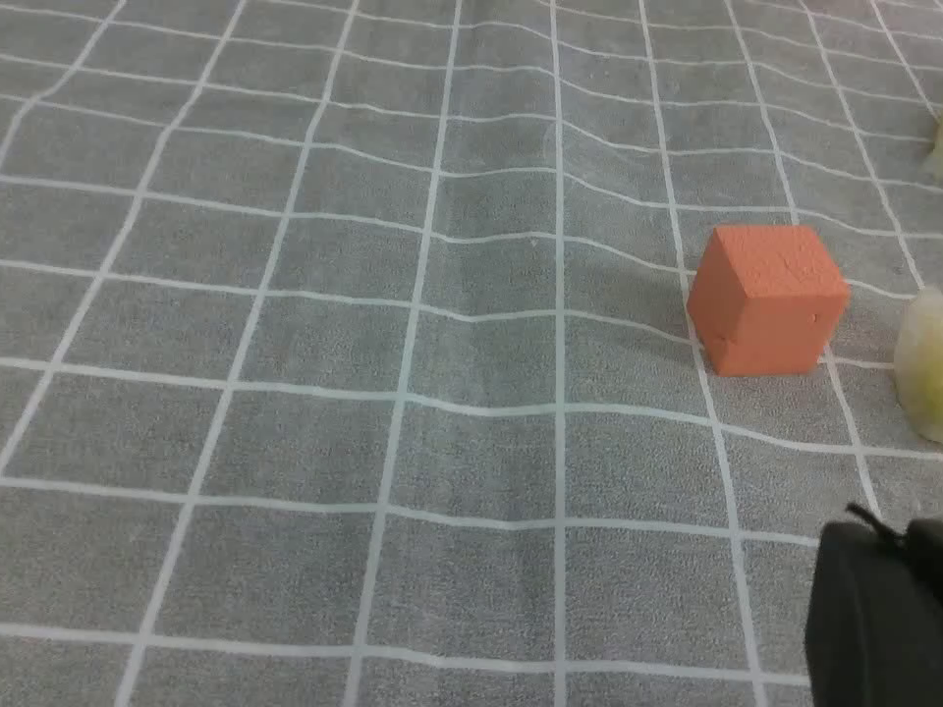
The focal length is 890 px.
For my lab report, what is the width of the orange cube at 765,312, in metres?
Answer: The real-world width of the orange cube at 765,312 is close to 0.052 m.
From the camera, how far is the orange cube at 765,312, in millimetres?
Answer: From the lens, the orange cube at 765,312 is about 268 mm away.
